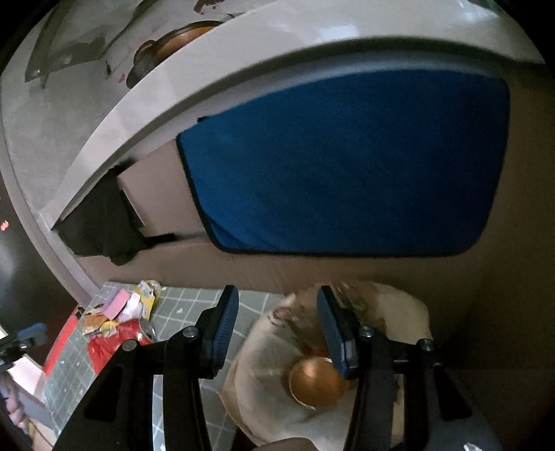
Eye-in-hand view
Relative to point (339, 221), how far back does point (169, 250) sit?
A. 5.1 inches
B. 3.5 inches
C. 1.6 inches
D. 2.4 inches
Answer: A
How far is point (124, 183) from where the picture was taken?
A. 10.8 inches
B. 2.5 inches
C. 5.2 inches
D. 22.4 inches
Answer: A
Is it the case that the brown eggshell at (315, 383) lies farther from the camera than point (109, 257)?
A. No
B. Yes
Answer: A
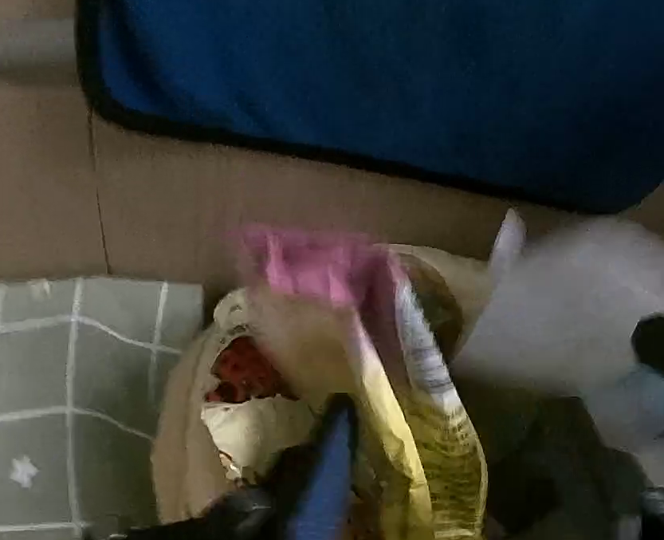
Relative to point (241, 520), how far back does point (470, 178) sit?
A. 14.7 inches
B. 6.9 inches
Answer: B
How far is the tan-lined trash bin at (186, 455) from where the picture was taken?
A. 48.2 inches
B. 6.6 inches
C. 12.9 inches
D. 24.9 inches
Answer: B
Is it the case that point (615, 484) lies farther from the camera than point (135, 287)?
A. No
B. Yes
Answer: A
